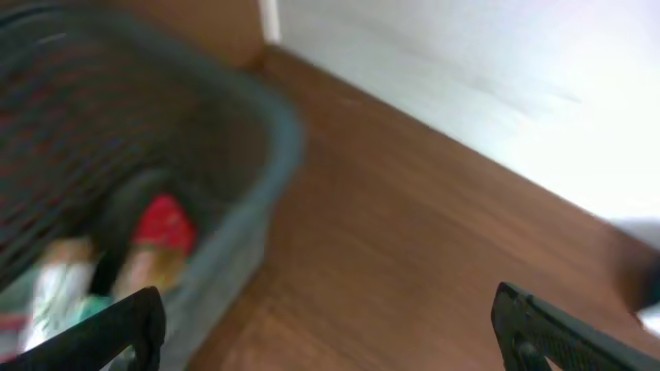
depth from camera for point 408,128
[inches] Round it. Approx. 25 in.
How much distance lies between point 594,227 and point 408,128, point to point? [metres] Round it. Approx. 0.35 m.
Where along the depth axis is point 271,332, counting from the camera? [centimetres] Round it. Approx. 44 cm.
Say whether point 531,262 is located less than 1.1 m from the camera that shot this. Yes.
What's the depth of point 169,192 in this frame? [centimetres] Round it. Approx. 50 cm.
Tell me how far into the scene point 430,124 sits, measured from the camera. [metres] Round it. Approx. 0.64 m.
